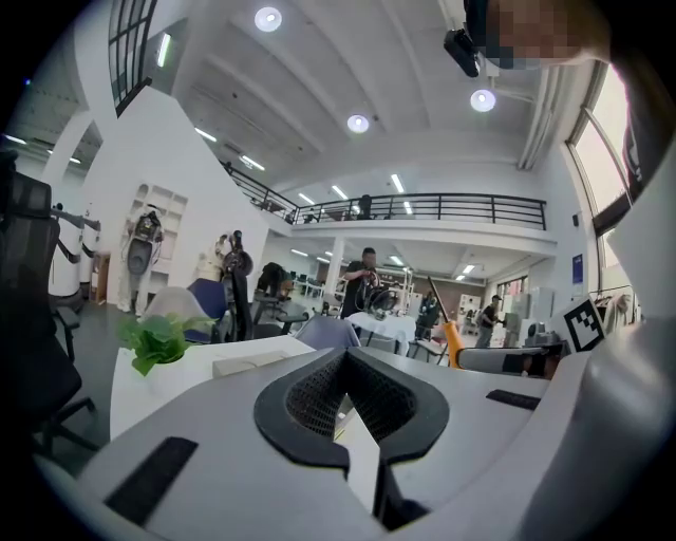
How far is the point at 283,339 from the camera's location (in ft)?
2.306

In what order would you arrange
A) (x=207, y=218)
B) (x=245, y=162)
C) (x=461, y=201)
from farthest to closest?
(x=245, y=162)
(x=461, y=201)
(x=207, y=218)

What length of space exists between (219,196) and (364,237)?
3.357 meters

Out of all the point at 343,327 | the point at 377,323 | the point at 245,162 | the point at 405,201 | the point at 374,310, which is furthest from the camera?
the point at 245,162

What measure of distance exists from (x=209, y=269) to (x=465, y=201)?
5672 millimetres

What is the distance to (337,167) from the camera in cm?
523.1

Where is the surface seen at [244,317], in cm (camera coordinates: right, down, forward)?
(-66.3, 34.0, 97.6)

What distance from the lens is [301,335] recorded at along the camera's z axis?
928 millimetres

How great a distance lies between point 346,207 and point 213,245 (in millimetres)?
3909

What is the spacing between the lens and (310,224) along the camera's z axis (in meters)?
4.935

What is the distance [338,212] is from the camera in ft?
16.622

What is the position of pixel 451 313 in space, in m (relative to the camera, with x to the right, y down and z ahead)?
(4.538, 1.853, 5.650)

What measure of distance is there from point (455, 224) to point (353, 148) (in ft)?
13.780

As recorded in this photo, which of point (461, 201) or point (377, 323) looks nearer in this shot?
point (377, 323)

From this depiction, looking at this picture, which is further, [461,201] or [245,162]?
[245,162]

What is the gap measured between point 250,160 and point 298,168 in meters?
2.166

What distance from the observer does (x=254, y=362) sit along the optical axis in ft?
1.224

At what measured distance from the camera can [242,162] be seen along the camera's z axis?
5613mm

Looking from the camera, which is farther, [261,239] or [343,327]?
[261,239]

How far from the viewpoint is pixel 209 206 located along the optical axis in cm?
237.9

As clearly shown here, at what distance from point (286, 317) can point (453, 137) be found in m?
5.701

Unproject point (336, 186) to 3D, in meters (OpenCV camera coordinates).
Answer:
(-0.188, -3.521, 6.414)

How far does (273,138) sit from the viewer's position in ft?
15.075
